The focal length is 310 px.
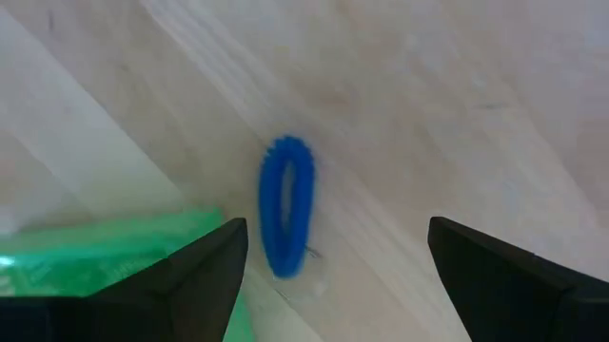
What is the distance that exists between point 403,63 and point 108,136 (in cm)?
14.0

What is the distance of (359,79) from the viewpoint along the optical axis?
130 millimetres

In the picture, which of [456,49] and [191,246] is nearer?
[191,246]

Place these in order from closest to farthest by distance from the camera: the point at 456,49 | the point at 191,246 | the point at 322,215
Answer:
the point at 191,246, the point at 456,49, the point at 322,215

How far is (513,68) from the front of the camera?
12.3 centimetres

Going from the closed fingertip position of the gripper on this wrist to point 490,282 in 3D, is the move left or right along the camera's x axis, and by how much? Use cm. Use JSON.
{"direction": "right", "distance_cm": 3.5}

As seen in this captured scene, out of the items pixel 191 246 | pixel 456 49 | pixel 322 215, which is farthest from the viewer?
pixel 322 215

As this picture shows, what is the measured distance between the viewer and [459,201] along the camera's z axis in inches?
5.55

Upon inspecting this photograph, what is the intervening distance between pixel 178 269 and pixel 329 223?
0.091 metres

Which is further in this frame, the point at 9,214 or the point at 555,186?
the point at 9,214

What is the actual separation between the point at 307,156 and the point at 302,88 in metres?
0.029

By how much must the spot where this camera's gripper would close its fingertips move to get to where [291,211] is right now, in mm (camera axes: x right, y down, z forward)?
(-17, -1, 36)

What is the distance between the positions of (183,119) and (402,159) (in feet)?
0.334

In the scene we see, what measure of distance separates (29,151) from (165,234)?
8.1 cm

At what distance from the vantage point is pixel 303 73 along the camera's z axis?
131 millimetres

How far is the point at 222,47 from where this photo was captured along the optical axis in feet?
0.430

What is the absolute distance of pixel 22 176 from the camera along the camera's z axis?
159mm

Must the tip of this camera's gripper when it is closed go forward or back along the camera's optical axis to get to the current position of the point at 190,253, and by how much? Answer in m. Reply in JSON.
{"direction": "back", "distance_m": 0.033}

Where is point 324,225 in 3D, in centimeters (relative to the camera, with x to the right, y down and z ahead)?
(0.9, 2.5, 15.1)

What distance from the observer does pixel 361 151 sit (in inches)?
5.45

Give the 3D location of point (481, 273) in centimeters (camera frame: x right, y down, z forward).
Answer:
(4.5, 2.5, 7.8)

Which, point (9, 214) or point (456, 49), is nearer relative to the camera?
point (456, 49)

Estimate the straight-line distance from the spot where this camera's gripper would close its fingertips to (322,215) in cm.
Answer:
4.0

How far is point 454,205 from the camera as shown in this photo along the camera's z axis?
0.465 ft

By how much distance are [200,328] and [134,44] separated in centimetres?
12.3

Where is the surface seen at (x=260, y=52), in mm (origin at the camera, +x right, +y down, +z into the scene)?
(-20, -51, 130)

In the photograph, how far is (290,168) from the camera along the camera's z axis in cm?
14.2
